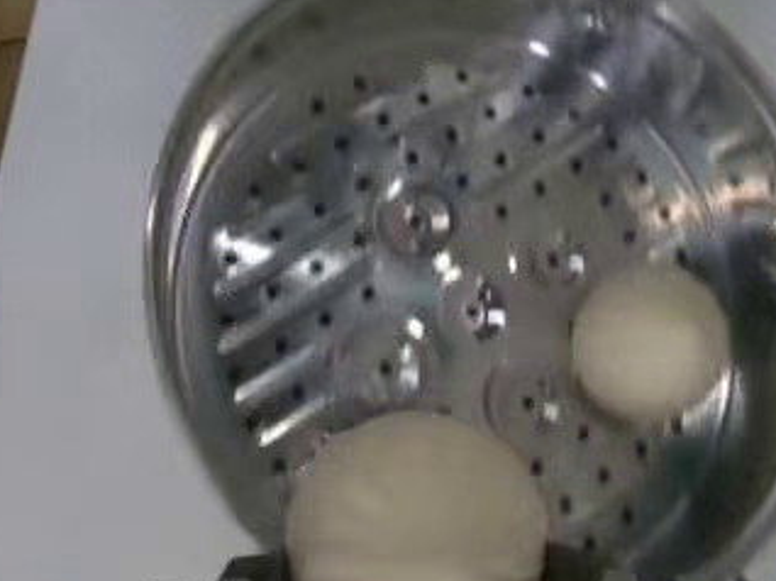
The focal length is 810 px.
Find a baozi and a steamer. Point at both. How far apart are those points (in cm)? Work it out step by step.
Baozi: pixel (650, 340), depth ≈ 37.1 cm
Steamer: pixel (345, 220), depth ≈ 39.1 cm
Difference in the image plane ≈ 15.4 cm
Depth difference = 39.1 - 37.1 = 2.0 cm
Straight-line distance = sqrt(difference in the image plane^2 + depth difference^2) = sqrt(15.4^2 + 2.0^2) = 15.5 cm
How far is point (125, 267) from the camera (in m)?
0.517
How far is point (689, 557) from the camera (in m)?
0.355
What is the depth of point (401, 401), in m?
0.384
